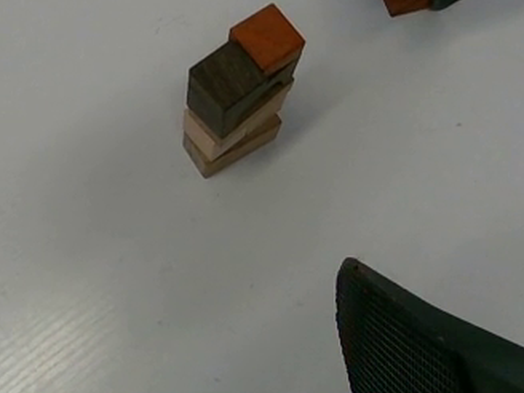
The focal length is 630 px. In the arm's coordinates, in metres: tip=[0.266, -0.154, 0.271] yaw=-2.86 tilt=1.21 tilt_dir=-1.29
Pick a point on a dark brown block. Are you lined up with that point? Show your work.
Dark brown block: pixel (226, 87)
Going straight down, the gripper lands at: (165, 350)
Error right in the picture ≈ 0.030 m
Error up in the picture ≈ 0.122 m
Picture right, in the arm's axes = (cos(yaw), sin(yaw)) = (cos(-2.86), sin(-2.86)) = (-0.961, -0.278)
Picture up, in the arm's axes = (-sin(yaw), cos(yaw)) = (0.278, -0.961)
Move = error right · picture right + error up · picture up = 0.030 · (-0.961, -0.278) + 0.122 · (0.278, -0.961) = (0.005, -0.126) m
Goal = tip + move = (0.266, -0.154) + (0.005, -0.126) = (0.271, -0.280) m
Length of the move = √(0.005² + (-0.126)²) = 0.126 m
Lined up (within 0.02 m)? 0.126 ≥ 0.02, so no
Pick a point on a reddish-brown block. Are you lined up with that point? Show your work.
Reddish-brown block: pixel (269, 40)
Going straight down, the gripper lands at: (165, 350)
Error right in the picture ≈ 0.054 m
Error up in the picture ≈ 0.150 m
Picture right, in the arm's axes = (cos(yaw), sin(yaw)) = (cos(-2.86), sin(-2.86)) = (-0.961, -0.278)
Picture up, in the arm's axes = (-sin(yaw), cos(yaw)) = (0.278, -0.961)
Move = error right · picture right + error up · picture up = 0.054 · (-0.961, -0.278) + 0.150 · (0.278, -0.961) = (-0.010, -0.159) m
Goal = tip + move = (0.266, -0.154) + (-0.010, -0.159) = (0.256, -0.313) m
Length of the move = √((-0.010)² + (-0.159)²) = 0.159 m
Lined up (within 0.02 m)? 0.159 ≥ 0.02, so no
